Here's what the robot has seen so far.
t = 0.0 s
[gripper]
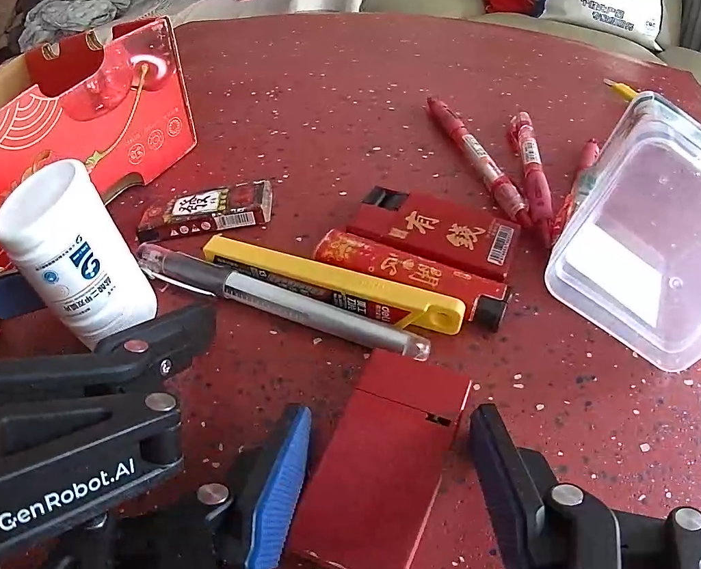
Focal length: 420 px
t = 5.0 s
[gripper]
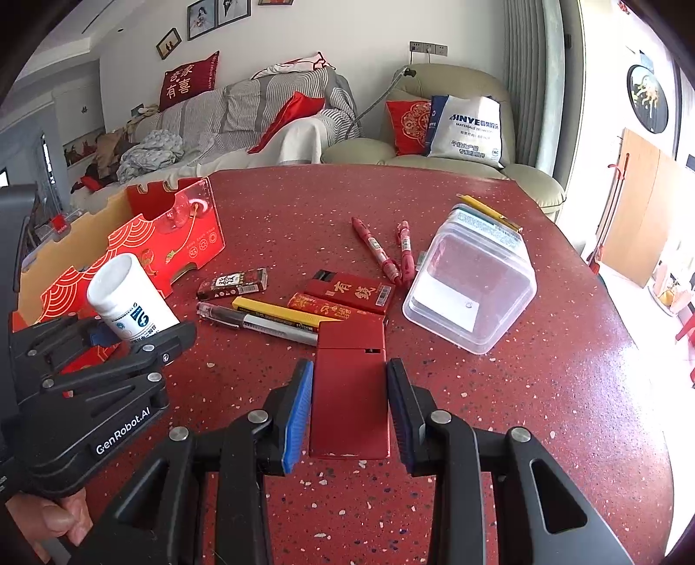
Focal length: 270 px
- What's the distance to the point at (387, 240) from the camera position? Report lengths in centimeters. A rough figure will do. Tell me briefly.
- The depth of the point at (387, 240) is 29 cm.
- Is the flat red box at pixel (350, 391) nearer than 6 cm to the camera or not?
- no
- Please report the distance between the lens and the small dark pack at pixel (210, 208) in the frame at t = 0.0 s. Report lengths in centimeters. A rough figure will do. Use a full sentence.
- The small dark pack at pixel (210, 208) in the frame at t = 0.0 s is at a depth of 19 cm.
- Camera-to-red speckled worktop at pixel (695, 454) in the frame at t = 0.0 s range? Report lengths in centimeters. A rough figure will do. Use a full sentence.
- In camera coordinates, the red speckled worktop at pixel (695, 454) in the frame at t = 0.0 s has a depth of 10 cm.
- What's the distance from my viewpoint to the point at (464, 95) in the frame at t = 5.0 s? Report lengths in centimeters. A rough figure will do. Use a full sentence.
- The point at (464, 95) in the frame at t = 5.0 s lies at roughly 107 cm from the camera.
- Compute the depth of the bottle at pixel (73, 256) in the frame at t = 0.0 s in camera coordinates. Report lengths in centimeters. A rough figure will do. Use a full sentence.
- The estimated depth of the bottle at pixel (73, 256) in the frame at t = 0.0 s from the camera is 11 cm.
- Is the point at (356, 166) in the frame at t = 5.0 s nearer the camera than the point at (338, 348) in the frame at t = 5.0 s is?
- no
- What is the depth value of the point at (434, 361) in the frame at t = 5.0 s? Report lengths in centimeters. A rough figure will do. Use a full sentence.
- The distance between the lens and the point at (434, 361) in the frame at t = 5.0 s is 17 cm.
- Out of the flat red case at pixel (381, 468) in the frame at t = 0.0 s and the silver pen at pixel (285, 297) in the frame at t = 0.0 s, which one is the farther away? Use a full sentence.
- For the flat red case at pixel (381, 468) in the frame at t = 0.0 s versus the silver pen at pixel (285, 297) in the frame at t = 0.0 s, the deeper object is the silver pen.
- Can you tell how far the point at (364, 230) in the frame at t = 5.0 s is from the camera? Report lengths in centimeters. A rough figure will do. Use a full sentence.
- The point at (364, 230) in the frame at t = 5.0 s is at a depth of 29 cm.
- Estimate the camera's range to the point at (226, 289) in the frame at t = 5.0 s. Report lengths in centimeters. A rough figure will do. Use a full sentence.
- The camera is separated from the point at (226, 289) in the frame at t = 5.0 s by 22 cm.
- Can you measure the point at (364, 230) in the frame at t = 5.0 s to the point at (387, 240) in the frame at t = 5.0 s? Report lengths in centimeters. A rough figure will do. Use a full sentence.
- distance from the point at (364, 230) in the frame at t = 5.0 s to the point at (387, 240) in the frame at t = 5.0 s is roughly 3 cm
